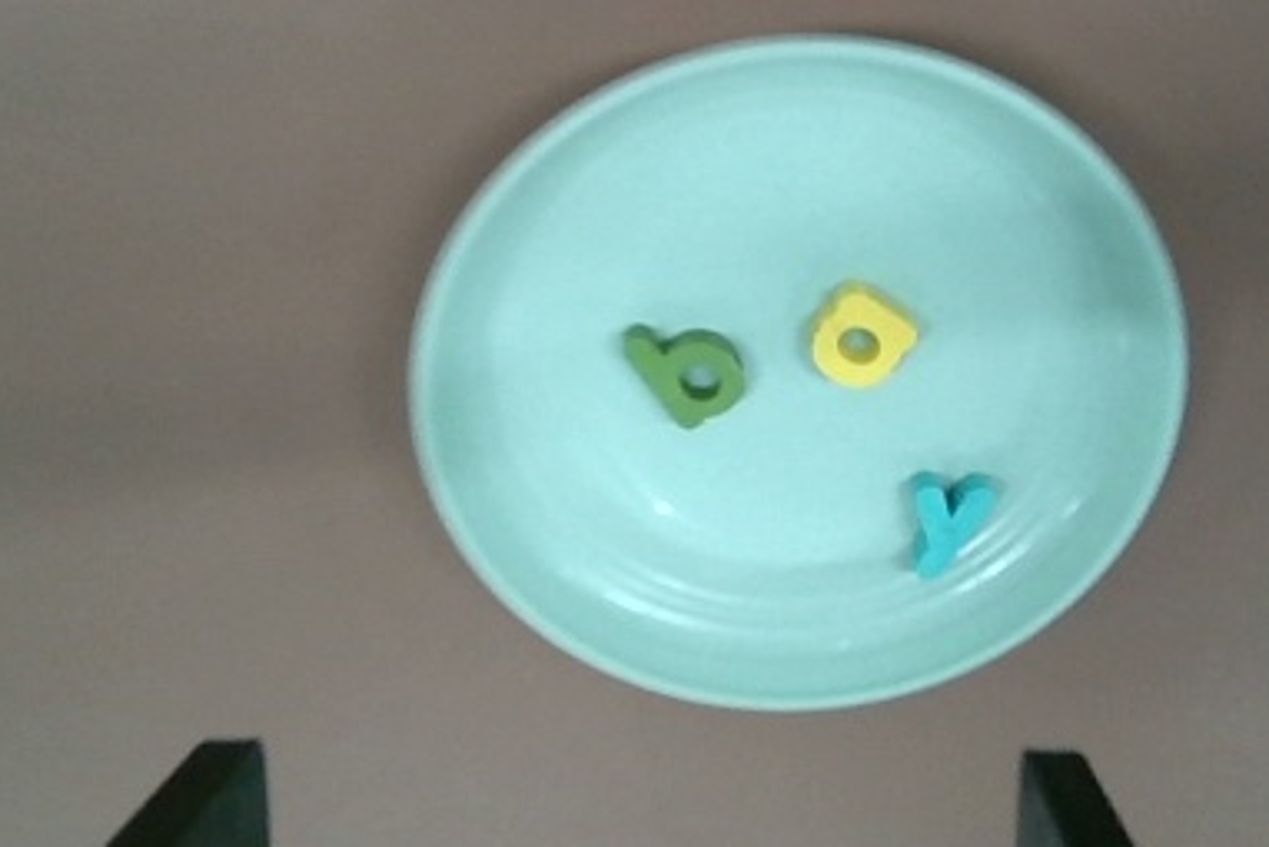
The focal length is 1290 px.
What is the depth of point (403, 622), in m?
0.398
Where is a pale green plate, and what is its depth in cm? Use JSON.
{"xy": [719, 563], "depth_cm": 37.9}
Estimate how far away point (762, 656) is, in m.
0.383
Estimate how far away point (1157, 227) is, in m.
0.341
